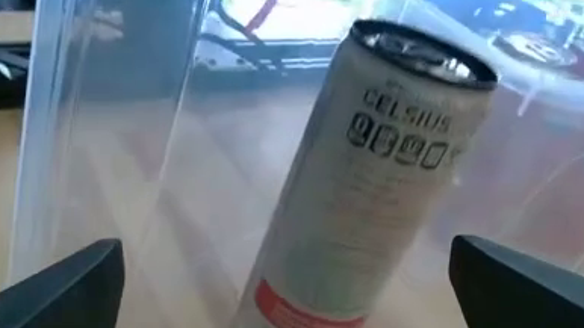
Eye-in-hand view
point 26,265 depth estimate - 23.4 cm
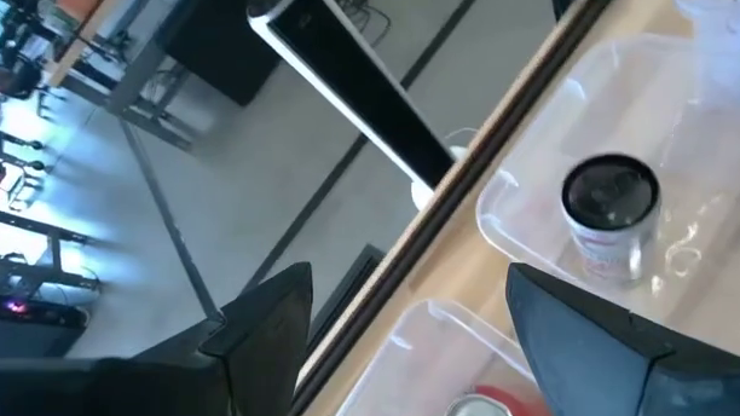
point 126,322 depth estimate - 240.3 cm
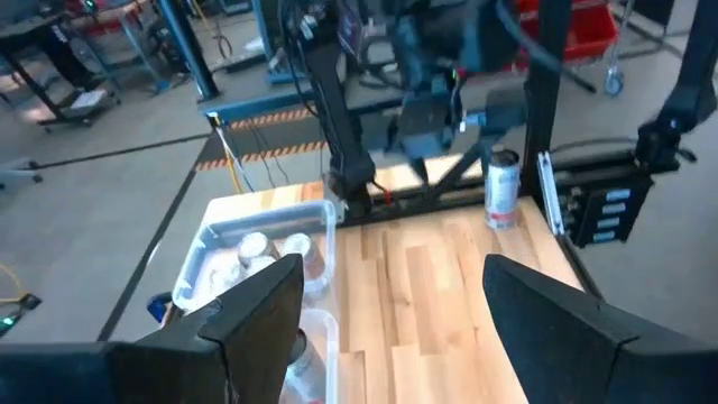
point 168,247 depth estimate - 223.8 cm
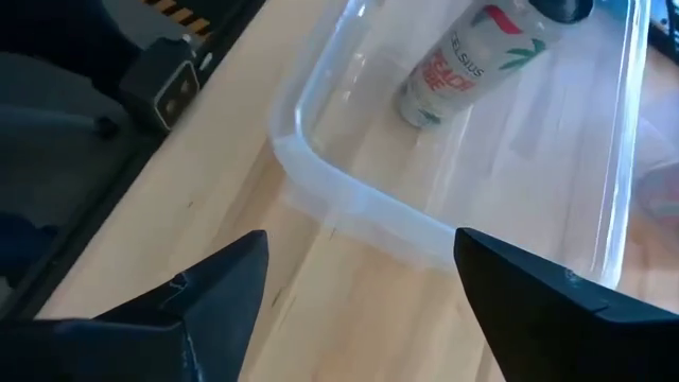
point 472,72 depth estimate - 24.8 cm
